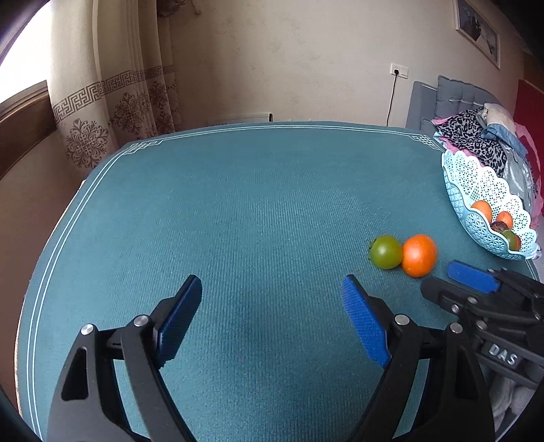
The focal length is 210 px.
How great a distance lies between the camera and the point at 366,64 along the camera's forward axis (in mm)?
1007

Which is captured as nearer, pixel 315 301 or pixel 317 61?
pixel 315 301

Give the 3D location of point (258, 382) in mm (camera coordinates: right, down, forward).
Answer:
(-7, 102, 107)

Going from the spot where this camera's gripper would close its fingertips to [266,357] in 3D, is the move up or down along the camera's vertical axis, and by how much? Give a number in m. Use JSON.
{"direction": "down", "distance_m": 0.054}

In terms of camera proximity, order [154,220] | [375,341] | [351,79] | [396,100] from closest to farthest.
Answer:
1. [375,341]
2. [154,220]
3. [351,79]
4. [396,100]

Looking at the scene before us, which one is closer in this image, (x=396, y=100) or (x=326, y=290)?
(x=326, y=290)

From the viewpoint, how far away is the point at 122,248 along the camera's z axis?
173mm

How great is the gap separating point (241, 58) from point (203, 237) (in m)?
1.262

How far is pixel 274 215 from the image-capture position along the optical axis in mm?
211

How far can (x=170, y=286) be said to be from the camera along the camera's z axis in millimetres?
152

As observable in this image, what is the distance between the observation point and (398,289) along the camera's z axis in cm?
15.1

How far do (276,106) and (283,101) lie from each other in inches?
2.43

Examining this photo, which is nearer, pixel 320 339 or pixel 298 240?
pixel 320 339

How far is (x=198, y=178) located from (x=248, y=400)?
9.63 inches

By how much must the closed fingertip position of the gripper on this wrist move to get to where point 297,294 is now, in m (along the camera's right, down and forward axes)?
(0.021, 0.019, 0.023)

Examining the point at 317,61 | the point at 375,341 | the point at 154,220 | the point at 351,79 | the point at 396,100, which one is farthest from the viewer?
the point at 396,100

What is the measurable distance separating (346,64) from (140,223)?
1.477 meters

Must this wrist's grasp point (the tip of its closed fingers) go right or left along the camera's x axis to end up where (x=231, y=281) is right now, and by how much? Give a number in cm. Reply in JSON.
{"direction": "left", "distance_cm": 3.0}

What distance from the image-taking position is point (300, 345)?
125mm

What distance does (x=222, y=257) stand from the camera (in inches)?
6.88

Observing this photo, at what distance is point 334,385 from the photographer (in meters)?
0.103

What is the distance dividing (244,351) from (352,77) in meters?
1.554

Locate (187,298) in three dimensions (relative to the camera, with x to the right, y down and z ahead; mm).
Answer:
(-41, 37, 94)

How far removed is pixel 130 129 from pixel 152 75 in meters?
0.386

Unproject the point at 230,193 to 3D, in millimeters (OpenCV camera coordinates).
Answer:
(-44, -34, 234)

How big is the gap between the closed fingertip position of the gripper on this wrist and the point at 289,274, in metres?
0.039

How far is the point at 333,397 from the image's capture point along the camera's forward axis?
9.7 centimetres
